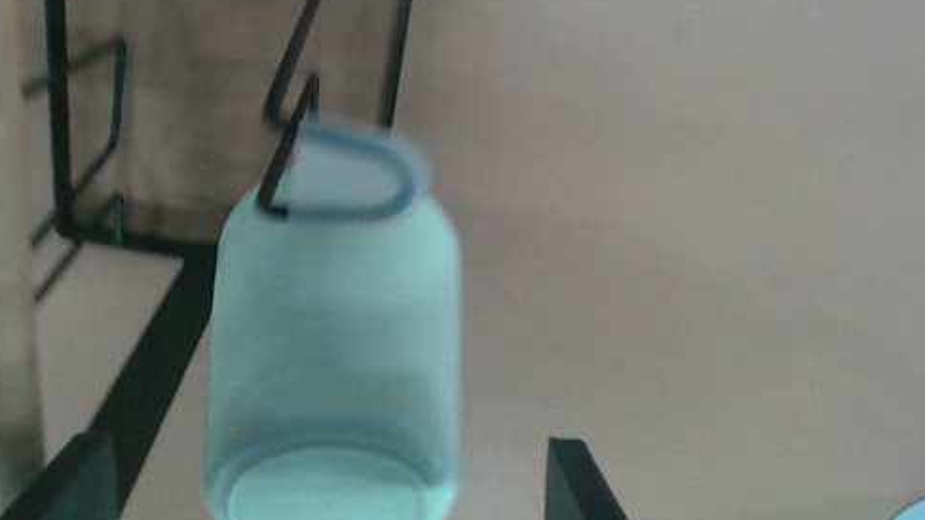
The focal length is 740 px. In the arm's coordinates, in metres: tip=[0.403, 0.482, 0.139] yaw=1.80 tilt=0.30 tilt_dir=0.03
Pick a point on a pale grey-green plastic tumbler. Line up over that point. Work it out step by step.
Pale grey-green plastic tumbler: pixel (337, 297)
Going straight down, the gripper lands at: (339, 445)
Gap right in the picture ≈ -0.003 m
Gap up in the picture ≈ 0.021 m
Picture right, in the arm's axes = (cos(yaw), sin(yaw)) = (cos(1.80), sin(1.80)) = (-0.227, 0.974)
Picture up, in the arm's axes = (-sin(yaw), cos(yaw)) = (-0.974, -0.227)
Move = gap right × picture right + gap up × picture up = -0.003 × (-0.227, 0.974) + 0.021 × (-0.974, -0.227) = (-0.020, -0.008) m
Target = tip + move = (0.403, 0.482) + (-0.020, -0.008) = (0.383, 0.474) m
Distance to move = √((-0.020)² + (-0.008)²) = 0.022 m
Lined up to begin with (within 0.02 m)? 0.022 ≥ 0.02, so no
